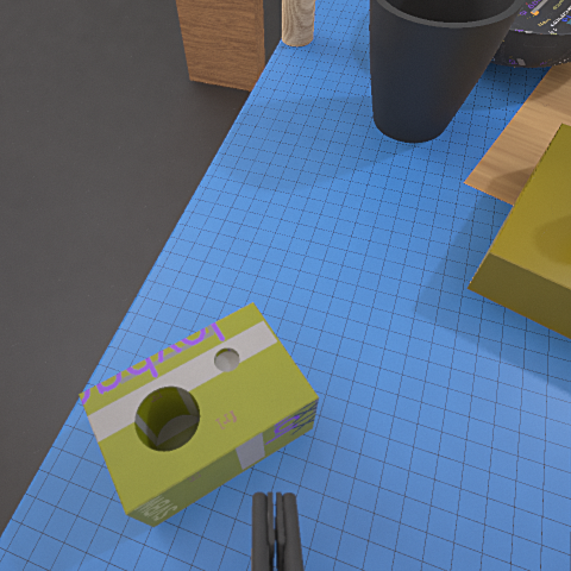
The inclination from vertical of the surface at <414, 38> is 6 deg.
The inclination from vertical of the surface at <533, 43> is 6 deg.
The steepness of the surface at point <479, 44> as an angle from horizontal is 83 deg.
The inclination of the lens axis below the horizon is 58 deg.
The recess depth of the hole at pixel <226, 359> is 0.3 cm.
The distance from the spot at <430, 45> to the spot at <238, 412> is 19.1 cm.
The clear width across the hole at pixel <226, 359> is 1.0 cm.
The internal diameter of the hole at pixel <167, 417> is 2.3 cm.
